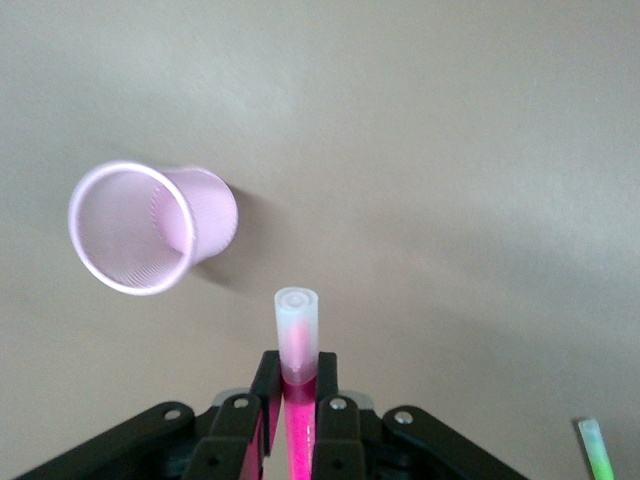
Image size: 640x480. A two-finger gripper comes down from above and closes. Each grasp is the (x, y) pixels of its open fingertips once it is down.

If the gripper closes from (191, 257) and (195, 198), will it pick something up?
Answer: No

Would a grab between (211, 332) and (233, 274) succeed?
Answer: No

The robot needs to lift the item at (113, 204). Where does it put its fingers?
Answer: [[192, 286], [194, 165]]

